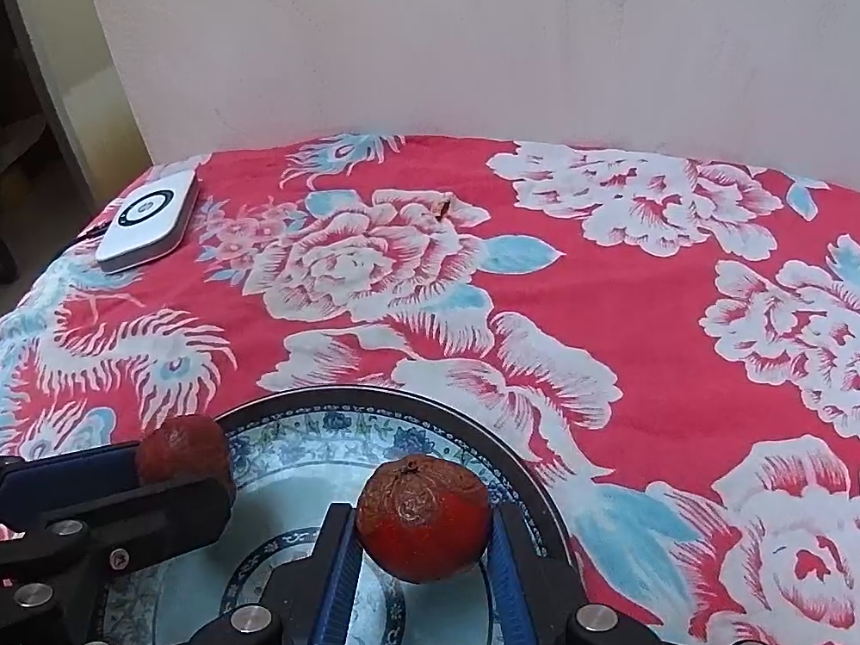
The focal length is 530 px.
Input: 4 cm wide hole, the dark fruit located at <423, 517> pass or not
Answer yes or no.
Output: Yes.
